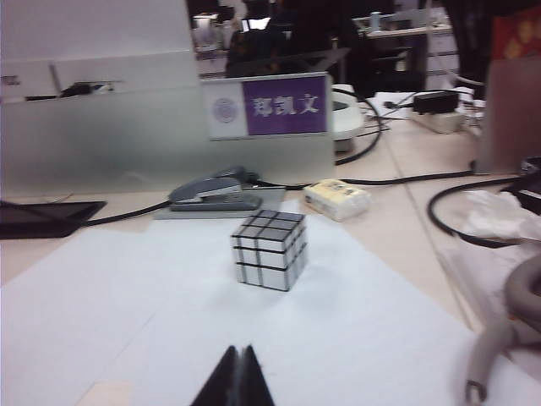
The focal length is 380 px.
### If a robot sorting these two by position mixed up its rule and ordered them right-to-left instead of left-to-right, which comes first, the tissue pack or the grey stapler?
the tissue pack

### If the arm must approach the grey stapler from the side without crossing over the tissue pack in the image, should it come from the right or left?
left

